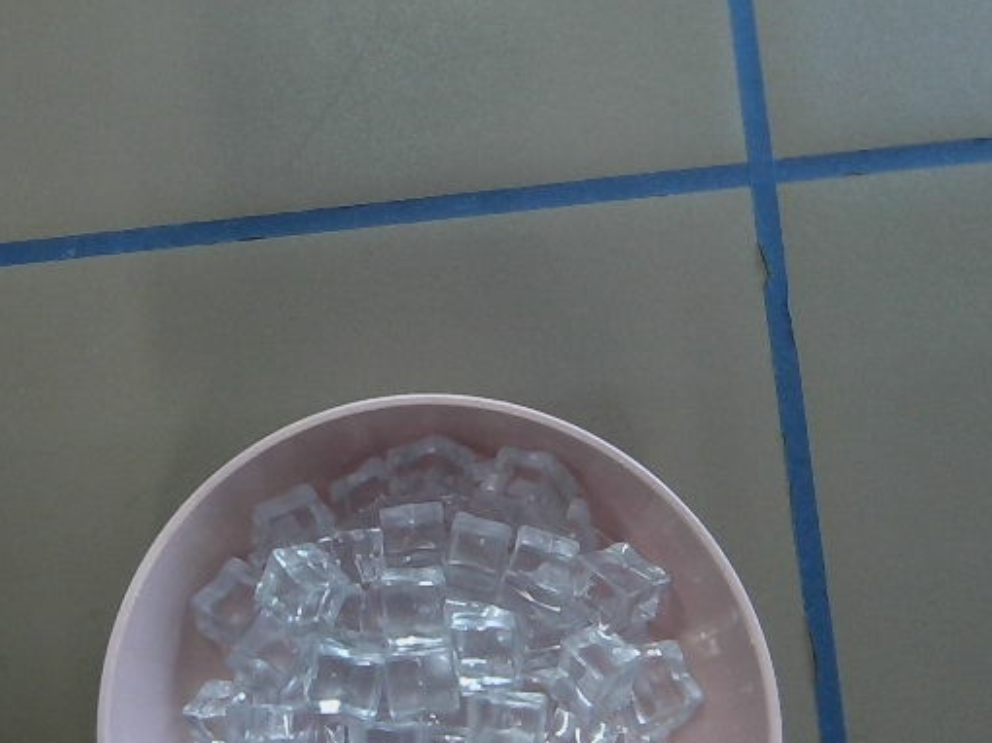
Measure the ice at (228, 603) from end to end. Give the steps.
True size: about 2.8 cm
Endpoints: (201, 633), (254, 576)
Size in the image = sqrt((254 - 201)^2 + (633 - 576)^2) = 78 px
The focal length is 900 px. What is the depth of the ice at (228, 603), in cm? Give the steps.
Depth = focal length * true size / size in the image = 900 * 2.8 / 78 = 32.3 cm
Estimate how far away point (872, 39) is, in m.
0.372
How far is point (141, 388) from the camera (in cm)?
38.1
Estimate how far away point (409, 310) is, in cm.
37.6
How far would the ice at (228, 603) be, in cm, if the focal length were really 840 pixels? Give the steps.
Depth = focal length * true size / size in the image = 840 * 2.8 / 78 = 30.2 cm
